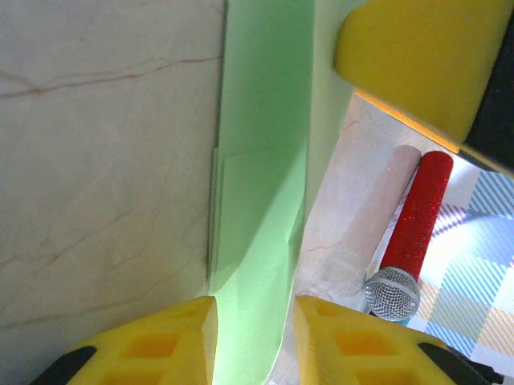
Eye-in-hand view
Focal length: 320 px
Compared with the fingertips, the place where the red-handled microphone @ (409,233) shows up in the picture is higher.
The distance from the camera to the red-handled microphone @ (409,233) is 0.35 metres.
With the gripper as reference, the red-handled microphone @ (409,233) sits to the right.
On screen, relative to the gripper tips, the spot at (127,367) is lower.
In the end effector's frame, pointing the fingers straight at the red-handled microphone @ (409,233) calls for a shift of 0.18 metres to the right and 0.12 metres down.
